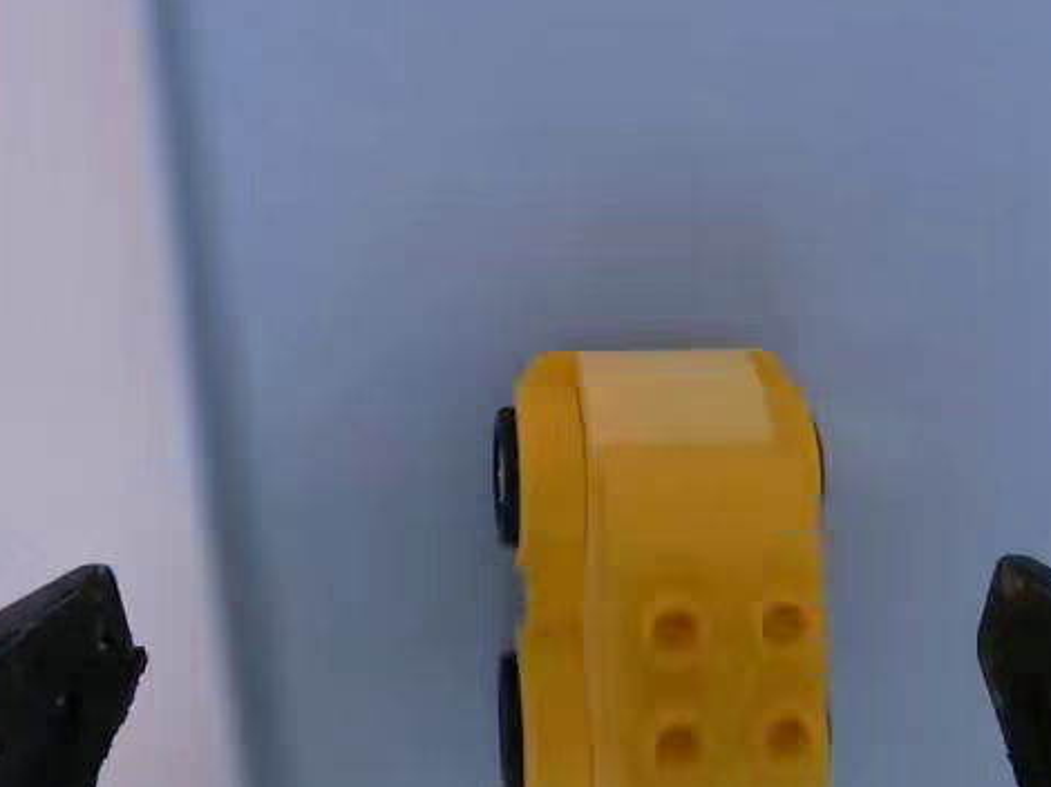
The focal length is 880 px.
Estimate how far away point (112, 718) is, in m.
0.093
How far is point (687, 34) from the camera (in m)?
0.193
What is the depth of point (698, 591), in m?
0.127
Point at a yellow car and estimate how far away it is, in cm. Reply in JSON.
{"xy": [696, 504], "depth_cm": 13.0}
